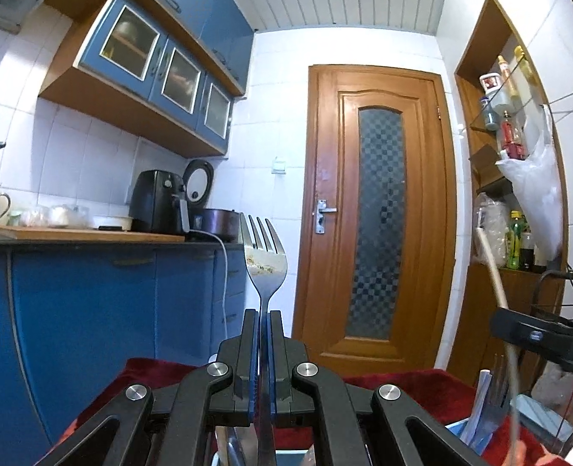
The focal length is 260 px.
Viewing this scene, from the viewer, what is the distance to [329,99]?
139.9 centimetres

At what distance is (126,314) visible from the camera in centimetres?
60.1

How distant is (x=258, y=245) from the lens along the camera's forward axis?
0.463ft

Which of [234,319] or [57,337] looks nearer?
[57,337]

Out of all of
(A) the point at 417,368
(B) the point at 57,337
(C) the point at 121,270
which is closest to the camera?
(B) the point at 57,337

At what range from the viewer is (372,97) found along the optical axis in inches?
52.99

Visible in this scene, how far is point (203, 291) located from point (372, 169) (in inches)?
40.89

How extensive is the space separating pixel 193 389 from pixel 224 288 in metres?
1.171

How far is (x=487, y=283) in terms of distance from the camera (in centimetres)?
85.7

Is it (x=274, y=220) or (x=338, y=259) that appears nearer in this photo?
(x=338, y=259)

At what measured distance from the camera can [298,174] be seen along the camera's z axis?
4.730 ft

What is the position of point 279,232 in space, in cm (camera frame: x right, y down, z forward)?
(-3.7, -0.5, 145.1)

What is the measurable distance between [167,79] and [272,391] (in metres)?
1.225

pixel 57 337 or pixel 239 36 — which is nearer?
pixel 57 337

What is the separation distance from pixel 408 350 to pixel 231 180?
1409 mm

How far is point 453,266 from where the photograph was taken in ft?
3.969

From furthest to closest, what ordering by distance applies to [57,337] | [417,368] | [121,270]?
[417,368]
[121,270]
[57,337]

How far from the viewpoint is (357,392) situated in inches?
2.85

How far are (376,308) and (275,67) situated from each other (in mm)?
1603

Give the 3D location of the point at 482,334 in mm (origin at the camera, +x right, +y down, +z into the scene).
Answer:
(829, 398, 808)

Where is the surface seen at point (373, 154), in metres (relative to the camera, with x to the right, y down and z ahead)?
(0.477, -0.431, 1.340)

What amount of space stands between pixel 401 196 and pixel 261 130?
2.919ft

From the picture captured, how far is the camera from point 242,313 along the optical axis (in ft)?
4.675
